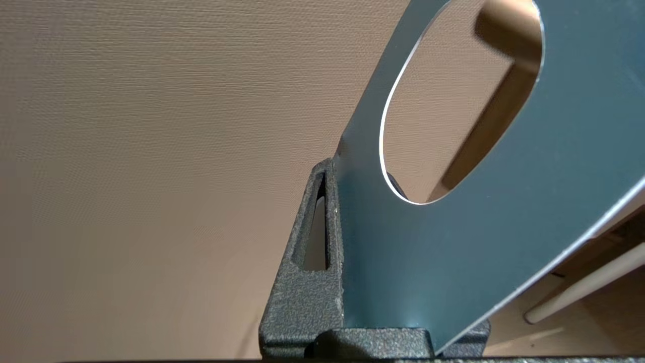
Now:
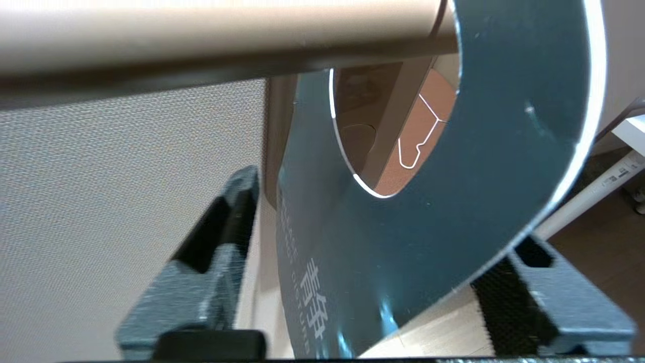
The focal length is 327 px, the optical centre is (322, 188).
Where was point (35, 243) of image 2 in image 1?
[287, 190]
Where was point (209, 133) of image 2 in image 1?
[426, 121]
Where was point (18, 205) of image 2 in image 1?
[299, 158]
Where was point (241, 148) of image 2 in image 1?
[436, 137]
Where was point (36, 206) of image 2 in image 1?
[307, 161]
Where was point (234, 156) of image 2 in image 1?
[429, 142]
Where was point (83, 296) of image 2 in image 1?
[279, 244]
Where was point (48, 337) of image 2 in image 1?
[239, 275]
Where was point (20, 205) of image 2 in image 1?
[300, 159]
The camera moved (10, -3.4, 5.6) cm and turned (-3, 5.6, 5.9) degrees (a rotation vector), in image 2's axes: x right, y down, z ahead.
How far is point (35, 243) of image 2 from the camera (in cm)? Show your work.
Match in image 1: (287, 190)
Lens distortion: small
With the camera's turn undone = (287, 190) rotated by (3, -5.6, -5.9) degrees = (254, 178)
Disparity in x = 254 - 35 = 219 px
Pixels from centre = 254 - 322 = -68 px
Depth = (focal length * move right - pixels from centre * move ahead) / disparity = (327 * 10 - (-68) * 5.6) / 219 = (3270 - (-380.8)) / 219 = 3650.8 / 219 = 16.7 cm
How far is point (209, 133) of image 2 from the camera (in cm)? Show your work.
Match in image 1: (426, 121)
Lens distortion: small
With the camera's turn undone = (426, 121) rotated by (3, -5.6, -5.9) degrees = (385, 96)
Disparity in x = 385 - 209 = 176 px
Pixels from centre = 385 - 322 = 63 px
Depth = (focal length * move right - pixels from centre * move ahead) / disparity = (327 * 10 - 63 * 5.6) / 176 = (3270 - 352.8) / 176 = 2917.2 / 176 = 16.6 cm
